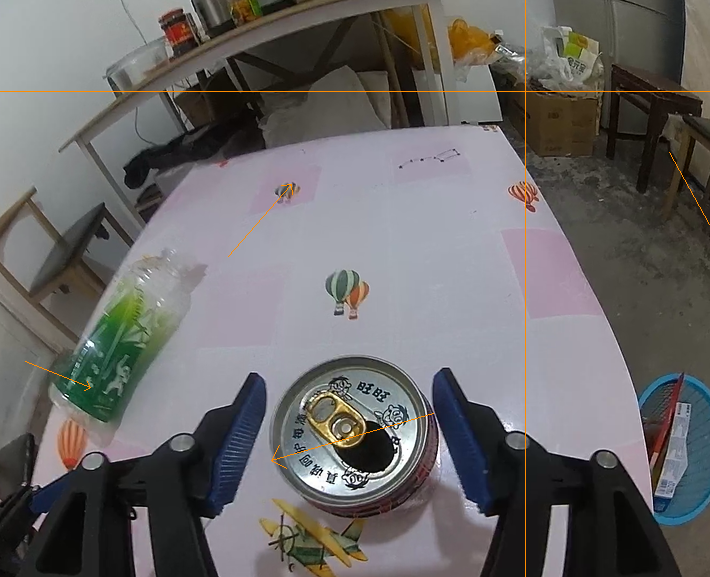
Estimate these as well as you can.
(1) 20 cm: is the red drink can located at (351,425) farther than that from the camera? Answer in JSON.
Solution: {"estimate": false}
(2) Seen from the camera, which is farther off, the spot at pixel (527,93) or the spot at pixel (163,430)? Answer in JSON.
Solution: {"estimate": "spot at pixel (527,93)"}
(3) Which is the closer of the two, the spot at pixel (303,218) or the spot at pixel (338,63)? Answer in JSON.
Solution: {"estimate": "spot at pixel (303,218)"}
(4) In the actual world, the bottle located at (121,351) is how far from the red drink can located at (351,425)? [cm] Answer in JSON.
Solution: {"estimate_cm": 26.1}
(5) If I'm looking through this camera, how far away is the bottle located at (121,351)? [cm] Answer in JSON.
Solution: {"estimate_cm": 24.4}
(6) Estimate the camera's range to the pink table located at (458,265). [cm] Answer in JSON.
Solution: {"estimate_cm": 26.4}
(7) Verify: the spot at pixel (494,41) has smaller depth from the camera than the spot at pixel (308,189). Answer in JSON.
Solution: {"estimate": false}
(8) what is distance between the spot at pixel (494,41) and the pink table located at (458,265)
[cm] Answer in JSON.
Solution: {"estimate_cm": 177.0}
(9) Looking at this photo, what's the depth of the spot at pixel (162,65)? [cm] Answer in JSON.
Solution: {"estimate_cm": 83.4}
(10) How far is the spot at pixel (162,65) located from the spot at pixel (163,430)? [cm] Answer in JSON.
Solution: {"estimate_cm": 123.7}
